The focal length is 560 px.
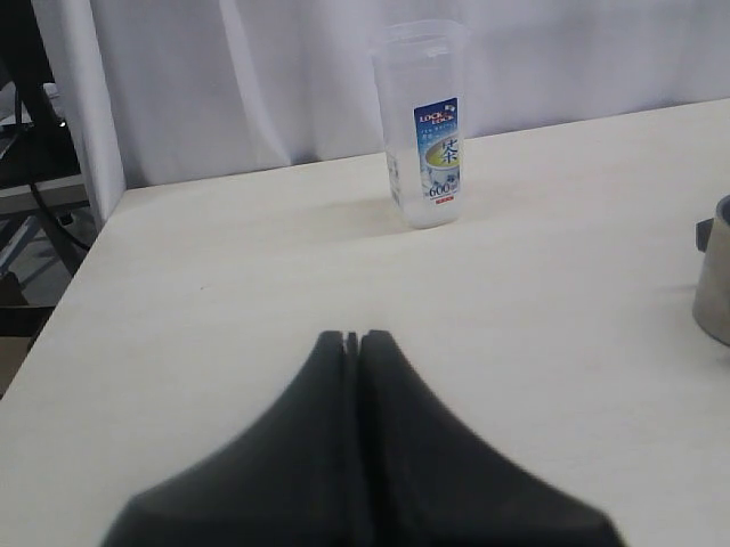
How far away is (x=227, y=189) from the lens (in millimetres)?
647

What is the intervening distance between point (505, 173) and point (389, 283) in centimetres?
21.7

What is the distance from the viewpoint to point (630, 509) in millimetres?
277

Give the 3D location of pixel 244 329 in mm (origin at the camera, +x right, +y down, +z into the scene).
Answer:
(-90, 63, 430)

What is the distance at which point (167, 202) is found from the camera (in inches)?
25.11

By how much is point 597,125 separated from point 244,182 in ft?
1.379

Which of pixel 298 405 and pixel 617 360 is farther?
pixel 617 360

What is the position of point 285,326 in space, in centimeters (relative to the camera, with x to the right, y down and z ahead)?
(-5.9, 6.0, 42.8)

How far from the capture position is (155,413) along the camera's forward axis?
37.0 centimetres

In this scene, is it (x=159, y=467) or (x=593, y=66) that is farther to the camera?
(x=593, y=66)

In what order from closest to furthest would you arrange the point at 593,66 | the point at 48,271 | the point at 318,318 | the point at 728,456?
the point at 728,456 → the point at 318,318 → the point at 593,66 → the point at 48,271

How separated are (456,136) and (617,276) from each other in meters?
0.170

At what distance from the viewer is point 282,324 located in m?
0.431

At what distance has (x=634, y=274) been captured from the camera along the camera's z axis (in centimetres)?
42.9

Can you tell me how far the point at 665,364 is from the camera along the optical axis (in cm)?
35.1

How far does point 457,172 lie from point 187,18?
0.320 meters

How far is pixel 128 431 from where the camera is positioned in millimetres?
360

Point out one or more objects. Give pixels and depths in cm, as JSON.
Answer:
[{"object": "jug", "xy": [424, 127], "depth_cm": 46.5}, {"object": "cup", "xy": [718, 286], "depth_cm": 35.3}]
